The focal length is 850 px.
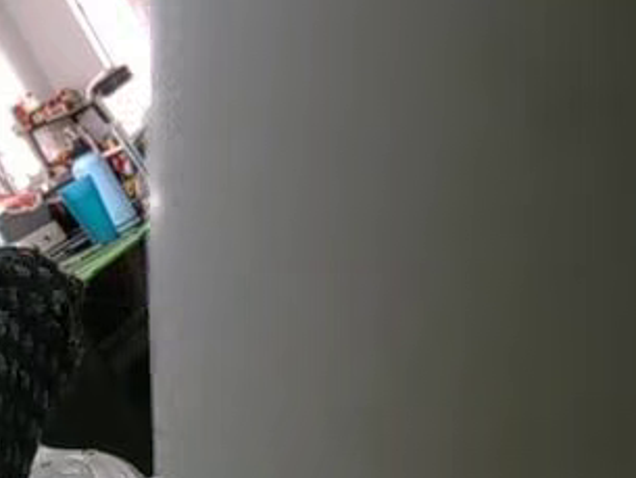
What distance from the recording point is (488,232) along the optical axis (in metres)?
0.037

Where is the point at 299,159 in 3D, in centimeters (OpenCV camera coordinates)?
(-0.1, -0.4, 4.0)

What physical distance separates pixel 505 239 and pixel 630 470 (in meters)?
0.017

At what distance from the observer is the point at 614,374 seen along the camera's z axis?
4.1 centimetres

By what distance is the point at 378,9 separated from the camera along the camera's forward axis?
0.113 ft

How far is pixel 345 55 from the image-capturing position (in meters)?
0.036

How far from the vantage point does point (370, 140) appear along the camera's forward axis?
3.7cm

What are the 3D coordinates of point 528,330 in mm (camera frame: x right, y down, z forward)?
(10, 4, 39)

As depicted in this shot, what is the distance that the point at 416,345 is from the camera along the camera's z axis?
41 mm

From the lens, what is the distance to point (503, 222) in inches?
1.46

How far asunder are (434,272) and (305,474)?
0.052 feet

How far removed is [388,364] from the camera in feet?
0.137

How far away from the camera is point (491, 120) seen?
3.5 centimetres

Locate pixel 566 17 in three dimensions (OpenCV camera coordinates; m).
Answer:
(0.009, -0.008, 0.033)

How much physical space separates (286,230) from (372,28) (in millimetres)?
12
